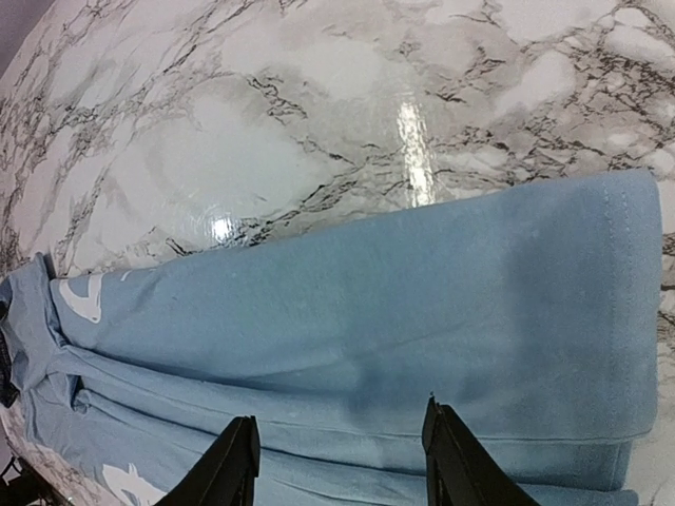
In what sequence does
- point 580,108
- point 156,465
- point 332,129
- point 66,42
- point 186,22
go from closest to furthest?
point 580,108 < point 332,129 < point 186,22 < point 156,465 < point 66,42

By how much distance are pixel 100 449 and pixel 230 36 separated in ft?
1.260

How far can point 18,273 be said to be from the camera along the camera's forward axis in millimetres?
309

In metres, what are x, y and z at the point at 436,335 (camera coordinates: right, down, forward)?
(0.043, 0.034, 0.140)

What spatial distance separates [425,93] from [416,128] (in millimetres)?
16

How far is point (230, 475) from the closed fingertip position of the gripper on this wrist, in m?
0.032

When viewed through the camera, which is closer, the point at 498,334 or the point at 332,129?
the point at 498,334

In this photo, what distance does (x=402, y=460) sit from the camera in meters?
0.152

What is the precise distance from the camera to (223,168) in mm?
180

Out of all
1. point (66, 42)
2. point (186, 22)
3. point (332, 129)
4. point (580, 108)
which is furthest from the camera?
point (66, 42)

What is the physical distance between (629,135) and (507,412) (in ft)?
0.403

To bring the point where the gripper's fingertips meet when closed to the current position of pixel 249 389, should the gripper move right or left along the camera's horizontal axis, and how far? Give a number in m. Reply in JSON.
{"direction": "left", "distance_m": 0.043}

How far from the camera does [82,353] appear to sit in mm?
242

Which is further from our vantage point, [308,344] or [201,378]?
[201,378]

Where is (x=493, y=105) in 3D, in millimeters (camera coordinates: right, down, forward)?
(65, -57, 125)

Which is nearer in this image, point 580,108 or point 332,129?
point 580,108

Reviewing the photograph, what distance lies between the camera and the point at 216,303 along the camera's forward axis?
177 millimetres

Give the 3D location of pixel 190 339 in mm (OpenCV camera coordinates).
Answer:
(-78, 50, 190)

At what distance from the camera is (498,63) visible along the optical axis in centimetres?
12.2

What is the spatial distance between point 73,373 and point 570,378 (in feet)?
1.172

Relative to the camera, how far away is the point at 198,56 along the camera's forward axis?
0.183m

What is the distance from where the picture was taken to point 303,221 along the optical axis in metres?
0.164

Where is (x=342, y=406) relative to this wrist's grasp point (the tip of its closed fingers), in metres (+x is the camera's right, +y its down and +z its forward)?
(0.005, 0.020, 0.063)

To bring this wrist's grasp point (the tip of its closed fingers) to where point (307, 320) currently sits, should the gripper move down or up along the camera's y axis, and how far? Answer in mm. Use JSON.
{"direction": "up", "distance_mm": 21}

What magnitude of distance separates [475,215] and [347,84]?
0.079 metres

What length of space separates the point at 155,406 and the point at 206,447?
4.8 centimetres

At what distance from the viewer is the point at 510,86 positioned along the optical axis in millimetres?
121
